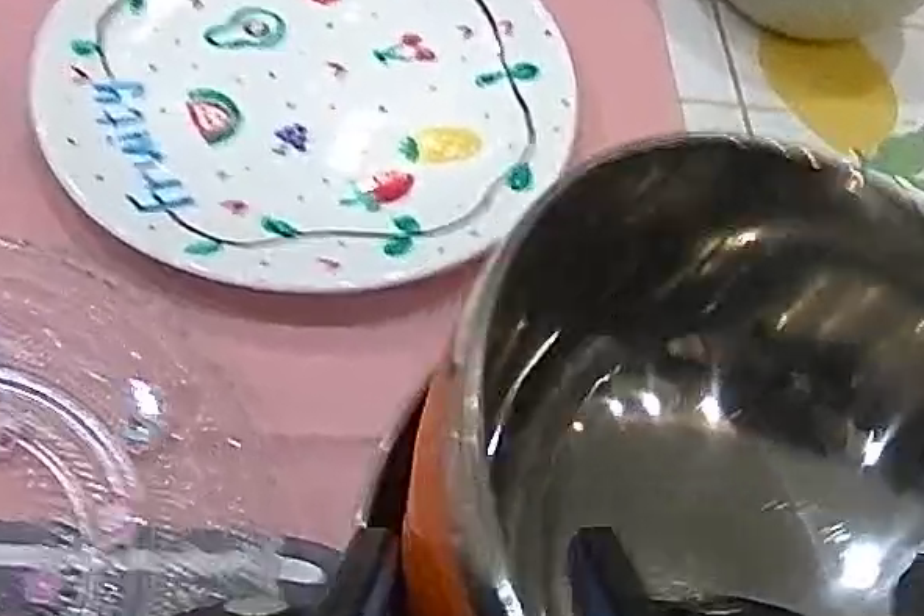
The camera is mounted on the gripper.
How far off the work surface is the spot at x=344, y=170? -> Its height is 0.0 in.
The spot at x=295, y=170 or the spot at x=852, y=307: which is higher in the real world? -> The spot at x=852, y=307 is higher.
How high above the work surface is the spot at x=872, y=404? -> Its height is 3.3 in.
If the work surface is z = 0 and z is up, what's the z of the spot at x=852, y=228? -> Its height is 4.0 in.
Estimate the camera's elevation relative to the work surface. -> It's 9.4 in up.
